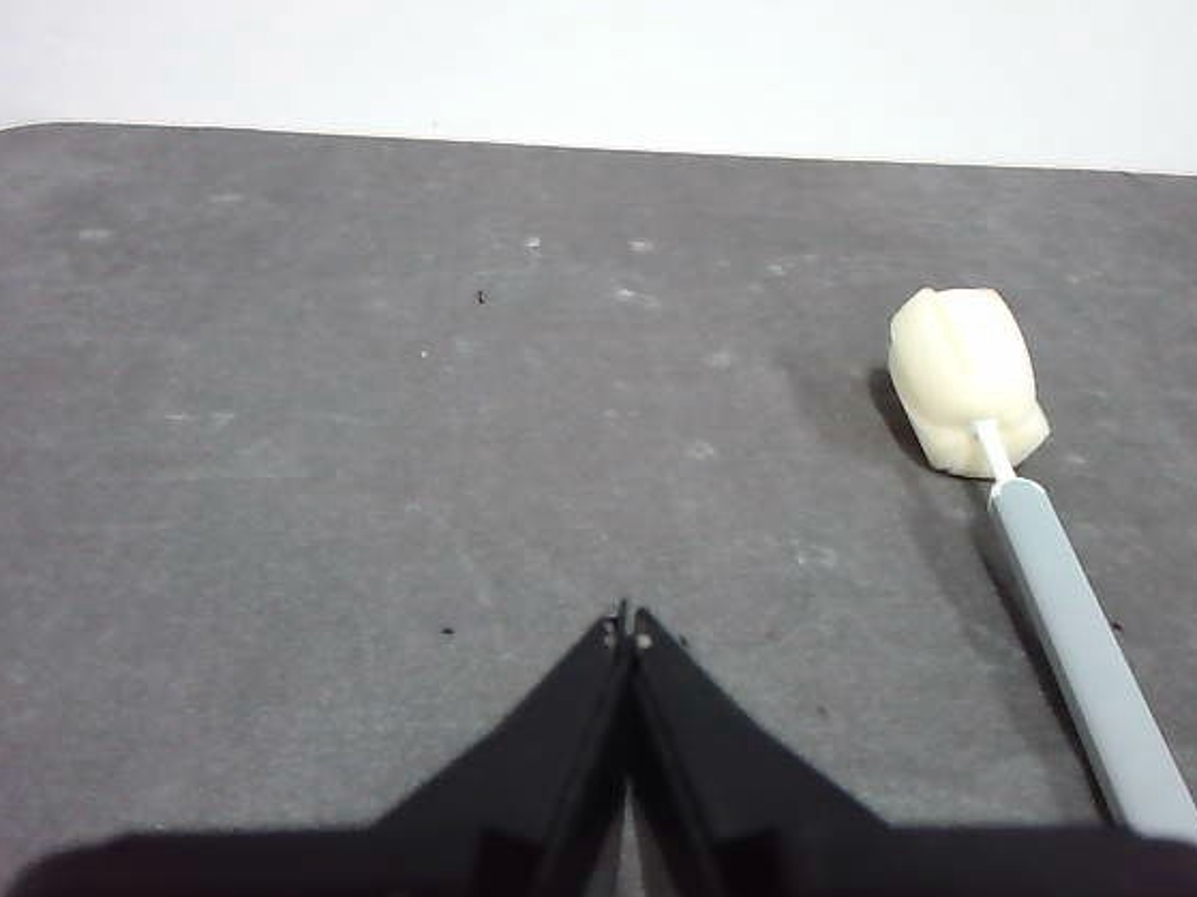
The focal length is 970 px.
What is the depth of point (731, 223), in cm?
61.1
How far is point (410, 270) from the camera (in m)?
0.51
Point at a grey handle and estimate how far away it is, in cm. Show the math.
Position in the image: (1140, 780)
Edge pixels: (1060, 686), (1122, 657)
Size in the image = √((1122 − 1060)² + (686 − 657)²) = 68 px
True size ≈ 1.9 cm
Distance from the camera = focal length × true size ÷ size in the image = 970 × 1.9 ÷ 68 = 27.1 cm
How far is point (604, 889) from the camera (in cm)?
11.3
